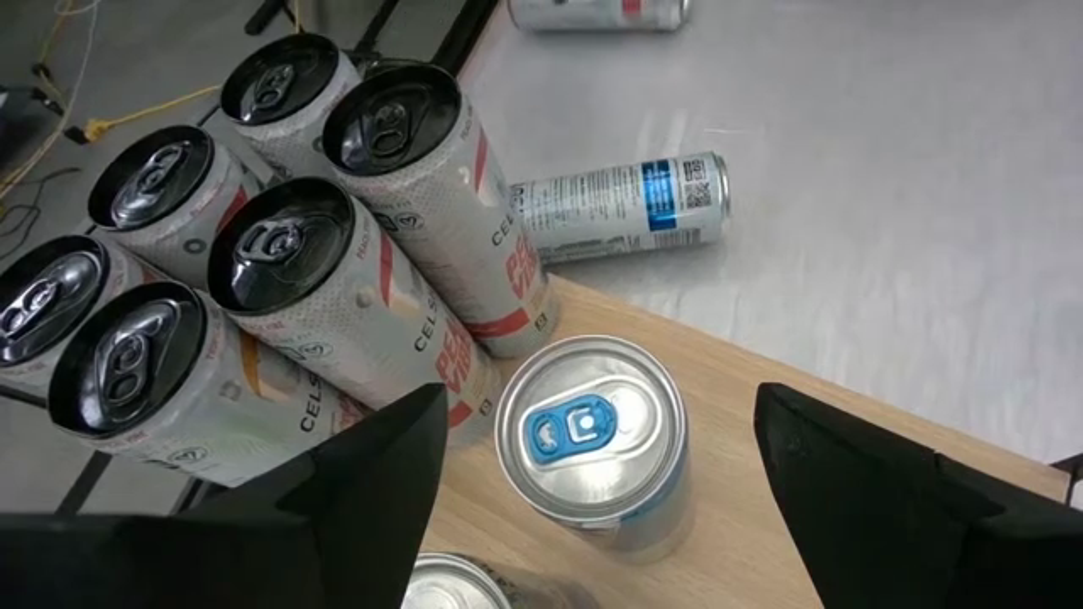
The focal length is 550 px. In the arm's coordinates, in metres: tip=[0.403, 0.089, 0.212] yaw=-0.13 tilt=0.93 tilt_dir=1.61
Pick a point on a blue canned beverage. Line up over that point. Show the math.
Blue canned beverage: pixel (593, 422)
Spot straight below the gripper: (619, 459)
Gap right in the image ≈ -0.006 m
Gap up in the image ≈ 0.010 m
Image right, in the arm's axes = (cos(yaw), sin(yaw)) = (cos(-0.13), sin(-0.13)) = (0.992, -0.130)
Image up, in the arm's axes = (-sin(yaw), cos(yaw)) = (0.130, 0.992)
Move = gap right × image right + gap up × image up = -0.006 × (0.992, -0.130) + 0.010 × (0.130, 0.992) = (-0.005, 0.011) m
New position = tip + move = (0.403, 0.089) + (-0.005, 0.011) = (0.398, 0.100) m
Length of the move = √((-0.005)² + 0.011²) = 0.012 m
Lined up before moving (within 0.02 m)? 0.012 < 0.02, so yes
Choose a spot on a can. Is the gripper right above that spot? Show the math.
Can: pixel (408, 151)
Spot straight below the gripper: (619, 459)
Gap right in the image ≈ -0.062 m
Gap up in the image ≈ 0.105 m
Image right, in the arm's axes = (cos(yaw), sin(yaw)) = (cos(-0.13), sin(-0.13)) = (0.992, -0.130)
Image up, in the arm's axes = (-sin(yaw), cos(yaw)) = (0.130, 0.992)
Move = gap right × image right + gap up × image up = -0.062 × (0.992, -0.130) + 0.105 × (0.130, 0.992) = (-0.048, 0.112) m
New position = tip + move = (0.403, 0.089) + (-0.048, 0.112) = (0.355, 0.201) m
Length of the move = √((-0.048)² + 0.112²) = 0.122 m
Lined up (within 0.02 m)? 0.122 ≥ 0.02, so no
